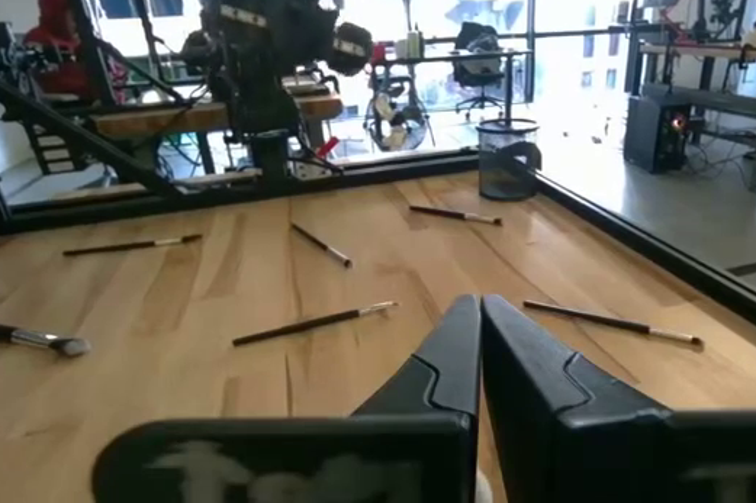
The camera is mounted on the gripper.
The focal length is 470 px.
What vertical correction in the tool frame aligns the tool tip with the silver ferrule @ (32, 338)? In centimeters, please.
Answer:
down 15.5
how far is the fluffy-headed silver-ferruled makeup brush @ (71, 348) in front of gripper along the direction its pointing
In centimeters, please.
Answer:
21.9
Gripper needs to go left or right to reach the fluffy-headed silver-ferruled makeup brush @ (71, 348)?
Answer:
left
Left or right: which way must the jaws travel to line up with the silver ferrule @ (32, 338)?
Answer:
left
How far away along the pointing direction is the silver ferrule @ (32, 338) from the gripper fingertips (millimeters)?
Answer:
235
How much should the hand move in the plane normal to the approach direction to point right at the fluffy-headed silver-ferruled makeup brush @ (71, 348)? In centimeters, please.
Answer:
left 30.3 / down 15.4
